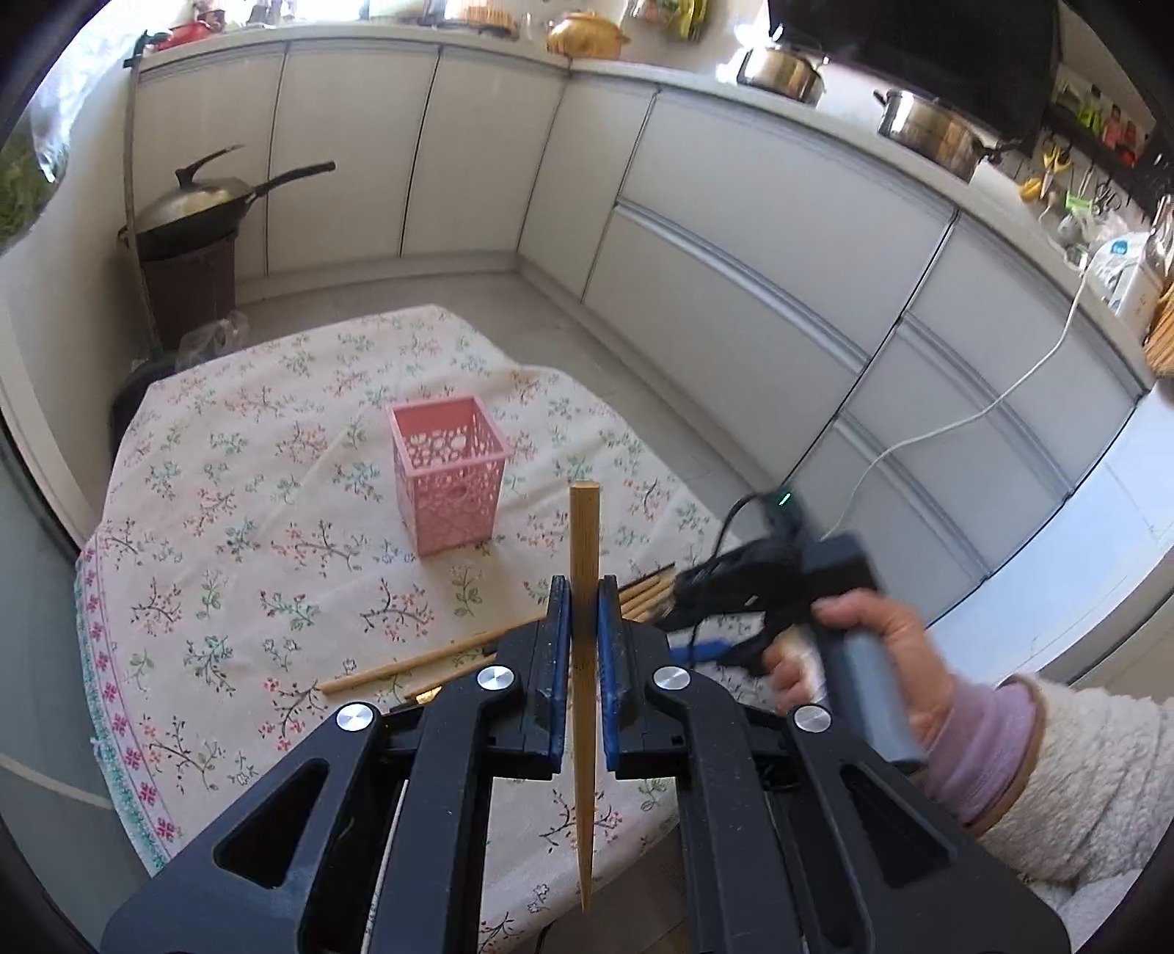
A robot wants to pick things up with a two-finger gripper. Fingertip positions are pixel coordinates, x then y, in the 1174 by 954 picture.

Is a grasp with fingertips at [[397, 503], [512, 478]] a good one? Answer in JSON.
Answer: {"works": true}

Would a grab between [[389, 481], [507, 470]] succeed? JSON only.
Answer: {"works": true}

